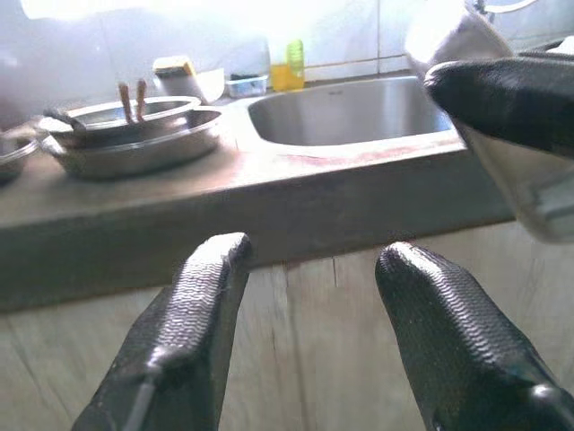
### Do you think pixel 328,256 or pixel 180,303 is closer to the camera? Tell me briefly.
That would be pixel 180,303.

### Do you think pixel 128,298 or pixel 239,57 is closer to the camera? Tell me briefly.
That would be pixel 128,298.

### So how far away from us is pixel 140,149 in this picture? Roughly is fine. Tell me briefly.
Pixel 140,149 sits about 322 mm away.

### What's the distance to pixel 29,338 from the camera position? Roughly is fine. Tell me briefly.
Roughly 343 mm.

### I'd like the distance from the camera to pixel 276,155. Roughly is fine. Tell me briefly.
Somewhere near 349 mm.

